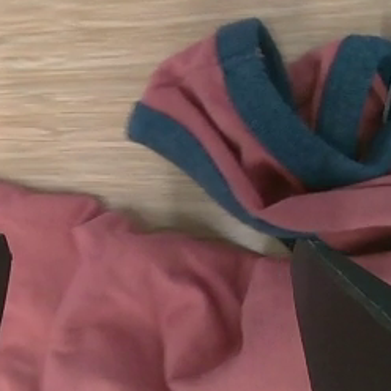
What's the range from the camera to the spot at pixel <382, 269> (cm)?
It's roughly 21.5 cm from the lens.
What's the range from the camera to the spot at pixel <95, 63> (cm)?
The camera is 27.6 cm from the spot at pixel <95, 63>.
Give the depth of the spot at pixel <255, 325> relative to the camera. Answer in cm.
Estimated at 22.7 cm.
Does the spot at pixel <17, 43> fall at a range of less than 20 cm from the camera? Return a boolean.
False
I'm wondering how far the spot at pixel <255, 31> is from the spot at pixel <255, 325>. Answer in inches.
Approximately 4.4 in.
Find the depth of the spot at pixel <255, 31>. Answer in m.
Roughly 0.237 m from the viewpoint.
